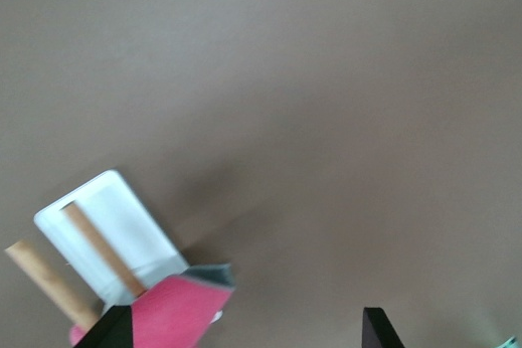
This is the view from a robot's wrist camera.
distance gripper fingertips→the pink cloth near 176,311 (centimetres)?
Answer: 25.4
